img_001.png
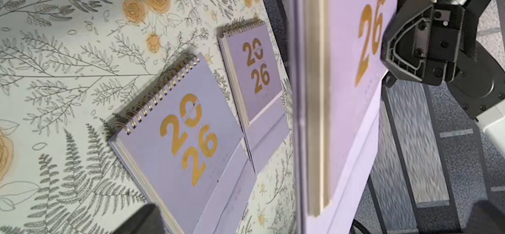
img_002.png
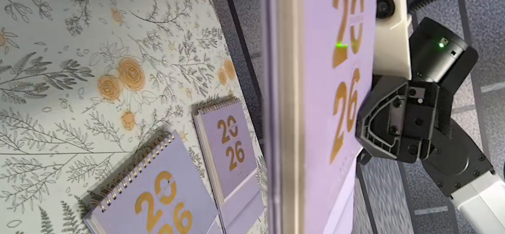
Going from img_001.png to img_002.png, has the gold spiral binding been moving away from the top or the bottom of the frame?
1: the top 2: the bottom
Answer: 1
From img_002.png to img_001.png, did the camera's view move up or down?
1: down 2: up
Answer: 1
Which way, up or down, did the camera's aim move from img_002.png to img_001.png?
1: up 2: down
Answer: 2
